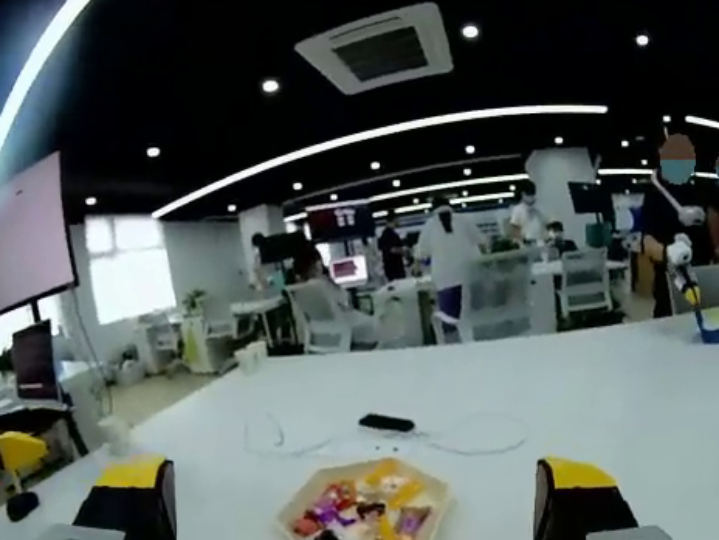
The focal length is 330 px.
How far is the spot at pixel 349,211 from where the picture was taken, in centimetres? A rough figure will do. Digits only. 306
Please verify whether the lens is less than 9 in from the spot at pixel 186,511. No
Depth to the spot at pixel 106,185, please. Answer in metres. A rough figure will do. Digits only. 3.30
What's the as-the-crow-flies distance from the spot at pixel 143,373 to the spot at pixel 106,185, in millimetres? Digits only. 2784
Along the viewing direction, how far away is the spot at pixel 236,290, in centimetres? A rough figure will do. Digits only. 670
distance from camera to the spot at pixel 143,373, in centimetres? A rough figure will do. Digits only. 400
